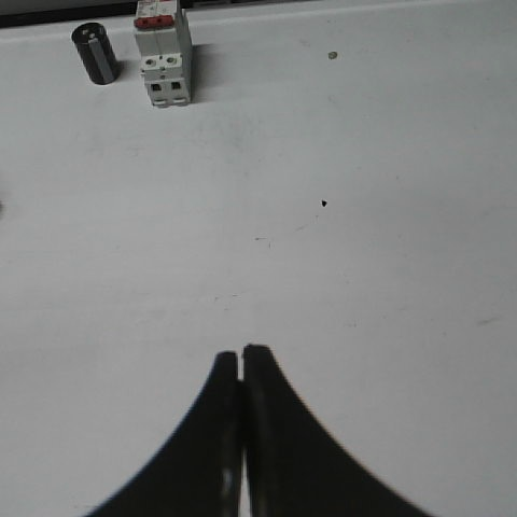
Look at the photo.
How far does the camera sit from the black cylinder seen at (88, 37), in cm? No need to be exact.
47
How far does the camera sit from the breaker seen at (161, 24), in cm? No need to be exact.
43
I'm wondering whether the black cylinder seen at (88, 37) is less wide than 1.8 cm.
no
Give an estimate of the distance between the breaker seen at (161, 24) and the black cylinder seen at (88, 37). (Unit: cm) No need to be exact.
8
